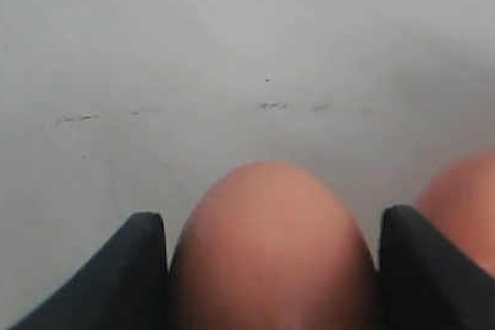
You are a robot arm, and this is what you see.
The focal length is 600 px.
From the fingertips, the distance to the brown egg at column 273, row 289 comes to 19 mm.
